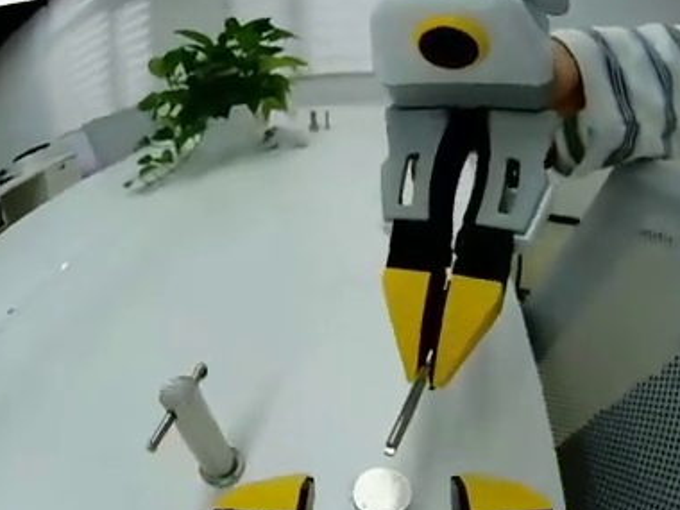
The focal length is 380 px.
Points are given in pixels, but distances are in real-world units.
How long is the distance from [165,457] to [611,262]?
0.33 meters

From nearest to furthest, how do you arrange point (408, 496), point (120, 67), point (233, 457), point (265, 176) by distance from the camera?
1. point (408, 496)
2. point (233, 457)
3. point (265, 176)
4. point (120, 67)

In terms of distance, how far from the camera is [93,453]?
183mm

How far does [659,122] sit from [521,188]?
14.3 centimetres

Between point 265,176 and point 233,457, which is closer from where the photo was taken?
point 233,457

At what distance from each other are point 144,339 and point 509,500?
30.0cm

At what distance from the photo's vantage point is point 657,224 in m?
0.19

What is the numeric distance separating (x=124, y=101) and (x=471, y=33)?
3532 millimetres

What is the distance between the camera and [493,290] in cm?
13.6

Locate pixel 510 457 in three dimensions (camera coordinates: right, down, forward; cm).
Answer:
(9.2, 10.7, 16.8)

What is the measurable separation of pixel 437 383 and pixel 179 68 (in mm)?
982

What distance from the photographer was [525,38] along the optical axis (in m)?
0.11

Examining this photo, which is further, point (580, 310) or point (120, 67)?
point (120, 67)

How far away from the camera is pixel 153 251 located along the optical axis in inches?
17.46

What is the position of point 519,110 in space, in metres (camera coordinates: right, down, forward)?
(0.078, -0.068, 0.147)

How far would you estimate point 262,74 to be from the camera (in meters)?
0.84

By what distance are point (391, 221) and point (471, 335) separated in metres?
0.06

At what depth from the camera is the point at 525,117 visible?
0.480ft

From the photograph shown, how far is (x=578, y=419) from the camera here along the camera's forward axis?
9.02 inches

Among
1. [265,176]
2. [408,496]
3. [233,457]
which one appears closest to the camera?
[408,496]

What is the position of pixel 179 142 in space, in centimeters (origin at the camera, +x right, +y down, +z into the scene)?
(-35.4, -25.8, 76.3)

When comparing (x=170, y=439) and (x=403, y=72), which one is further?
(x=170, y=439)

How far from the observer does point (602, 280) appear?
23.3 centimetres
